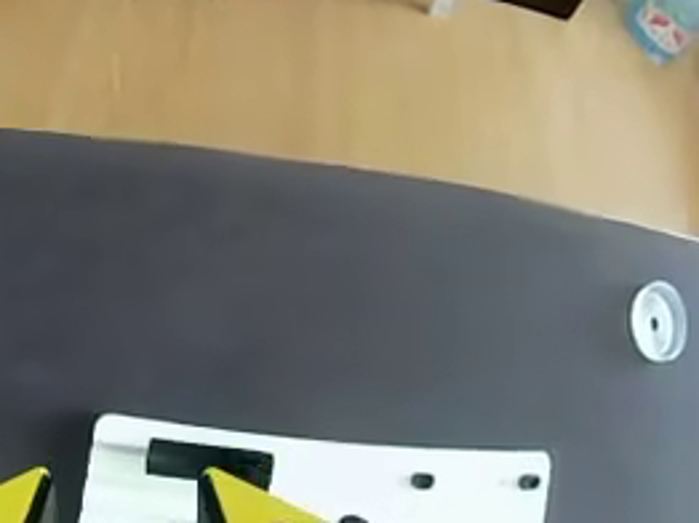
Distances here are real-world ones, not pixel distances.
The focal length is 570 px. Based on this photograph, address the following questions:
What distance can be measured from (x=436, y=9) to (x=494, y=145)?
40.8 cm

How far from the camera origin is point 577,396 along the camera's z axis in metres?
0.376

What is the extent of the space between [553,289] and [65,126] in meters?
1.133

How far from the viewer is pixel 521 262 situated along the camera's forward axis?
0.394 metres

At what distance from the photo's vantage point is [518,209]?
16.06 inches

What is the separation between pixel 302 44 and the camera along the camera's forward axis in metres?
1.337

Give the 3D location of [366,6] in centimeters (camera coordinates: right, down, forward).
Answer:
(8.8, -67.2, 142.1)

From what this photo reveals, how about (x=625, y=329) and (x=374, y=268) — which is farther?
(x=625, y=329)

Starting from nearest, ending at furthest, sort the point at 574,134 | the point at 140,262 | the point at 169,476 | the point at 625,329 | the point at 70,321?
1. the point at 169,476
2. the point at 70,321
3. the point at 140,262
4. the point at 625,329
5. the point at 574,134

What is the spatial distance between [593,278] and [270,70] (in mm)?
1064

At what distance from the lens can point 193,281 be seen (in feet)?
1.101

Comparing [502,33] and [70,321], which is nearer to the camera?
[70,321]

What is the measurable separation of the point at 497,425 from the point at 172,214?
0.253 m

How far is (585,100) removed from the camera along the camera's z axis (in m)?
1.497

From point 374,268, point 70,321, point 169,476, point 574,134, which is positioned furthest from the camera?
point 574,134

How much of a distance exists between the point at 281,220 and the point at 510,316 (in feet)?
0.558

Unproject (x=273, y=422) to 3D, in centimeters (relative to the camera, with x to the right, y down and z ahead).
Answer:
(-4.2, 9.4, 32.1)

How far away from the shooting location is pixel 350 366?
343mm

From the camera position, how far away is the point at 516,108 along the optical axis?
1.420 m

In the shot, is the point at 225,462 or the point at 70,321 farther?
the point at 70,321

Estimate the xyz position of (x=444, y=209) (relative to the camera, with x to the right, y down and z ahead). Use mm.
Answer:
(68, -35, 391)

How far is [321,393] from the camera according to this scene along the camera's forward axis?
33.3 centimetres

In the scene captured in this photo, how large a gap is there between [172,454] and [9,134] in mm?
252
